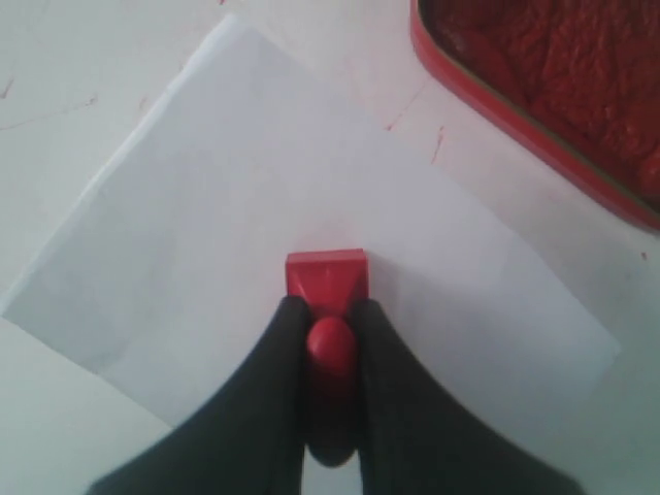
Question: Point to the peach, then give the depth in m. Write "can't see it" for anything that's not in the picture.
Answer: can't see it

Question: I want to know how far the spot at (275, 407) is from the camera. No need to be exact.
Answer: About 0.08 metres.

Question: Locate a red tin and estimate the distance from the camera (m). Write "can't see it" for anything that's not in the picture.
Answer: (558, 93), 0.18 metres

